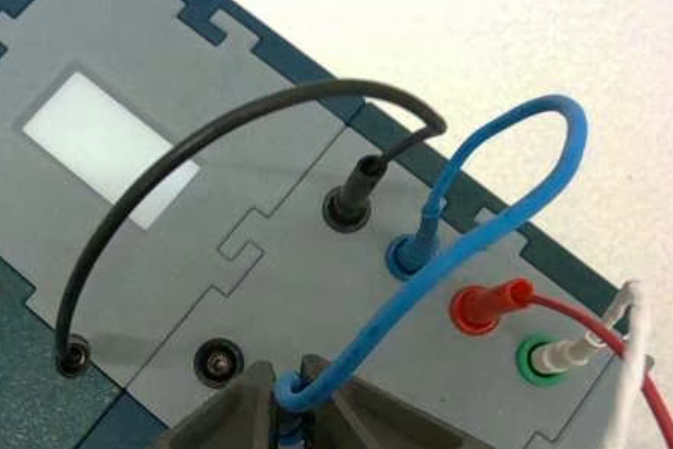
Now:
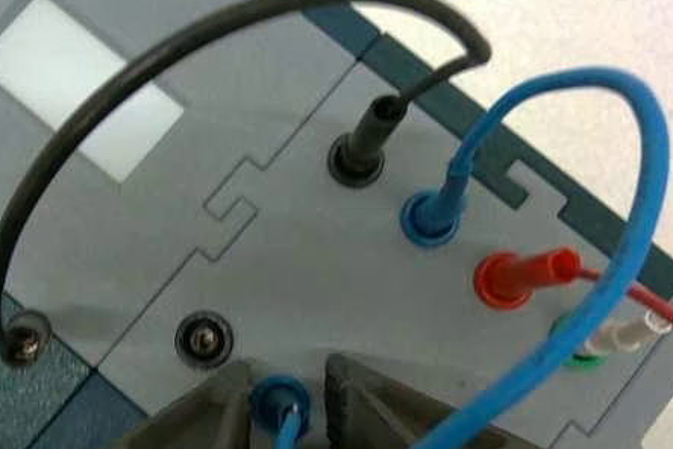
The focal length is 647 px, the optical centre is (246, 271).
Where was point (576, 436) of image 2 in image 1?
[542, 444]
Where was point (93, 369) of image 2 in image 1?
[122, 389]
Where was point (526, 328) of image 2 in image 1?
[497, 350]
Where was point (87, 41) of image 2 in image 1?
[116, 111]
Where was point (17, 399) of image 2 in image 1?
[56, 417]
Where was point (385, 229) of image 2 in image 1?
[372, 267]
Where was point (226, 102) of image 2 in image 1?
[235, 161]
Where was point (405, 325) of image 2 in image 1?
[391, 349]
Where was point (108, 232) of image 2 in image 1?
[135, 272]
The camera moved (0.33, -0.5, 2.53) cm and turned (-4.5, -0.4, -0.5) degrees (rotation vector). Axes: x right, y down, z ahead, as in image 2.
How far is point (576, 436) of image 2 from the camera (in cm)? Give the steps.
Match in image 1: (542, 444)
Lens distortion: small
With the camera's turn undone = (542, 444) rotated by (4.5, 0.4, 0.5) degrees = (541, 394)
Parallax in y = 394 - 436 = -42 px
Pixels from centre = 394 - 271 = 123 px
Depth = (focal length · move down - pixels from centre · move ahead) / parallax = (647 · (-0.5) - 123 · 2.53) / (-42) = (-323.5 - 311.19) / (-42) = -634.69 / (-42) = 15.1 cm
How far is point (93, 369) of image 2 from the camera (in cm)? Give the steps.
Match in image 1: (122, 389)
Lens distortion: small
With the camera's turn undone = (122, 389) rotated by (4.5, 0.4, 0.5) degrees = (127, 336)
Parallax in x = 127 - 93 = 34 px
Pixels from centre = 127 - 246 = -119 px
Depth = (focal length · move right - pixels from centre · move ahead) / parallax = (647 · 0.33 - (-119) · 2.53) / 34 = (213.51 - (-301.07)) / 34 = 514.58 / 34 = 15.1 cm
